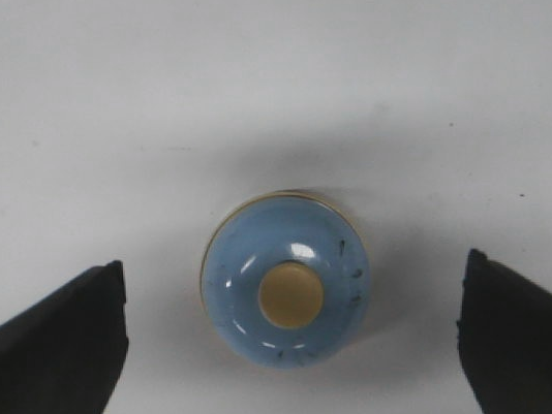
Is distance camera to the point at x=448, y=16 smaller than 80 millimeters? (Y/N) N
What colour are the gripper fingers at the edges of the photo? The gripper fingers are black.
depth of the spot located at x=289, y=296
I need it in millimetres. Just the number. 156
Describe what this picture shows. A shiny round blue object with a tan circle at its centre sits on a pale, lightly speckled surface between two dark gripper fingers.
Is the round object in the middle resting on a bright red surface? No, the surface is pale grey.
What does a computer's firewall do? A firewall monitors network traffic and blocks connections that aren't allowed.
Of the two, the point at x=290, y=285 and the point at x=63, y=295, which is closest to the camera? point at x=63, y=295
